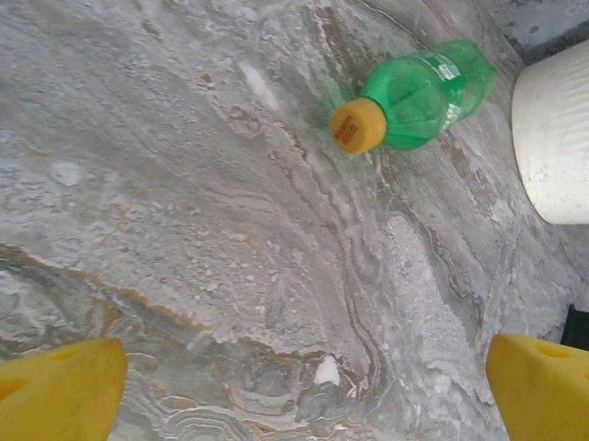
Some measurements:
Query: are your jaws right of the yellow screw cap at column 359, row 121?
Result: no
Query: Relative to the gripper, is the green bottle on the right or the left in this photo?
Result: right
